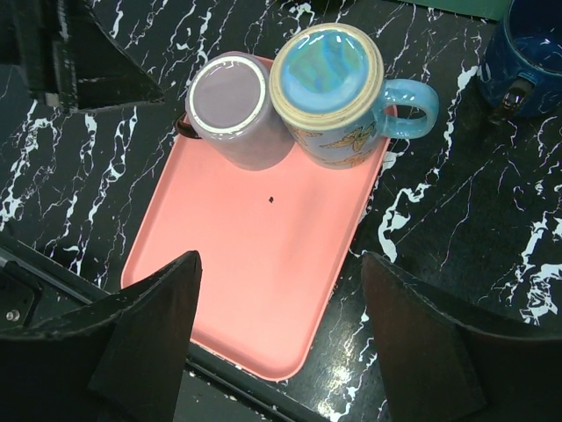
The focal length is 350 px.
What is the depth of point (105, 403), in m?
0.07
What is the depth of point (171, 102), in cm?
40.9
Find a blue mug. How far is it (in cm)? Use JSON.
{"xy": [520, 70], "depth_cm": 25.2}
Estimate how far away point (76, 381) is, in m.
0.06
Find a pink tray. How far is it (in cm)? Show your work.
Location: (272, 230)
Endpoints: (155, 191), (341, 265)
Apparent size = sqrt((341 - 155)^2 + (265 - 191)^2) = 200 px
Actual size: about 21.9 cm
Depth = focal length * actual size / apparent size = 350 * 21.9 / 200 = 38.3 cm
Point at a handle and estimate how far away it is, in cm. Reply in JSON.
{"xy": [408, 92], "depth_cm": 24.4}
